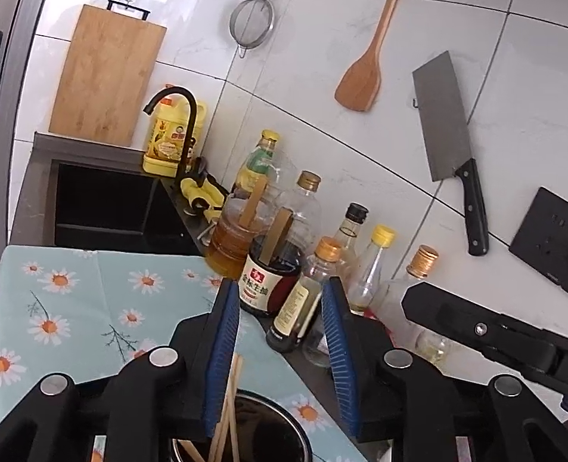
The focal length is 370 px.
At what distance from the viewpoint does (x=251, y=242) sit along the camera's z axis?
676 millimetres

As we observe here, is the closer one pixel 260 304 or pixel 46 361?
pixel 46 361

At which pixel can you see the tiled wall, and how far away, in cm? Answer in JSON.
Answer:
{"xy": [549, 83], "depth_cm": 35.0}

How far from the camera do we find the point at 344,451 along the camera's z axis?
16.70 inches

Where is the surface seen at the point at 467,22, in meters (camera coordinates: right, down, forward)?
(0.279, -0.306, 0.439)

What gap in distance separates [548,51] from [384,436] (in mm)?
504

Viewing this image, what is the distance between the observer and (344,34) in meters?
0.653

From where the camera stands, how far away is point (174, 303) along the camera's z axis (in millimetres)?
583

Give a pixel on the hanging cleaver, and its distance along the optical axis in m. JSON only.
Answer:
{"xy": [448, 131], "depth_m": 0.465}

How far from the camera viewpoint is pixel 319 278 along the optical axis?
54.2 cm

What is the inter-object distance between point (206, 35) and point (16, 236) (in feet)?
2.504

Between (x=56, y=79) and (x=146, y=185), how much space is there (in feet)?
1.364

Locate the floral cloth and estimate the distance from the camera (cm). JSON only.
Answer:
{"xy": [73, 304], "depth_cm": 47.6}

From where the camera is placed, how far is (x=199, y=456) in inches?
8.66

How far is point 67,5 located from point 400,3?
0.821 meters

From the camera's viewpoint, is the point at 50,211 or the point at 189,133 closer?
the point at 50,211

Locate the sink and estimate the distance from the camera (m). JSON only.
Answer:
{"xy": [114, 203], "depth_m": 0.993}

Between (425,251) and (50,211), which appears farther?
(50,211)

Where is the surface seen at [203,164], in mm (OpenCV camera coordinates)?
(-237, -193, 1053)

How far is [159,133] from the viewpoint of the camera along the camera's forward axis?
3.245 feet

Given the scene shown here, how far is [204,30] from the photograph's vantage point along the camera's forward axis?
3.091ft
